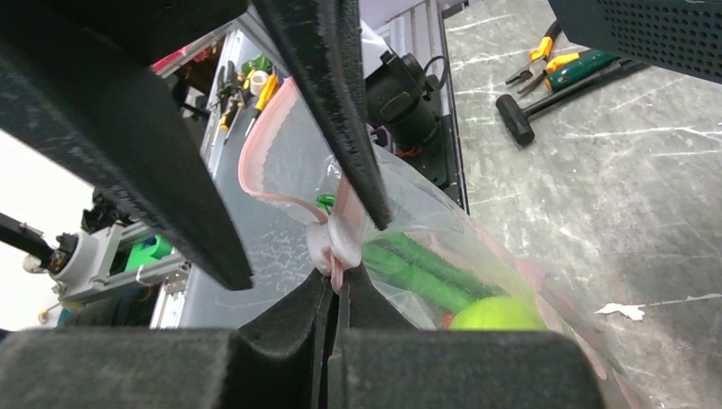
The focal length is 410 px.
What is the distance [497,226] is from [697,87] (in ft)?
0.774

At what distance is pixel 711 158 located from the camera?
0.371 m

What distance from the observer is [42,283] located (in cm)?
190.5

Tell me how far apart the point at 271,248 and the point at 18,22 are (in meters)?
0.579

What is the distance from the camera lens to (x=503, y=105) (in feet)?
1.643

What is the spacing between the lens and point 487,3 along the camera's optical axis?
644 mm

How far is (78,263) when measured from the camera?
86.4 centimetres

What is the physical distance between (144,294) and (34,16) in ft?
2.961

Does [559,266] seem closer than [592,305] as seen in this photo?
No

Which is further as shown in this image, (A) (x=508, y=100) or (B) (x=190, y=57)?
(B) (x=190, y=57)

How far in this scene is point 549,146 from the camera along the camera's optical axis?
46.5cm

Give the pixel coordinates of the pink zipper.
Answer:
(253, 146)

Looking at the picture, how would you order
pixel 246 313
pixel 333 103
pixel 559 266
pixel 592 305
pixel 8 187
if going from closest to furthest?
pixel 333 103 → pixel 592 305 → pixel 559 266 → pixel 246 313 → pixel 8 187

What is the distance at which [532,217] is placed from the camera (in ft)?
1.435

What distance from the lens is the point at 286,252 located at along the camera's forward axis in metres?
0.616

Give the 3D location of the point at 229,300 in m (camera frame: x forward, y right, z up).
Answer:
(0.640, -0.205, -0.149)

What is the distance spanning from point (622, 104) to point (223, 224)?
1.541 ft

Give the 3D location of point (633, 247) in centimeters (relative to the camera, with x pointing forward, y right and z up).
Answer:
(37.1, 24.6, -3.9)
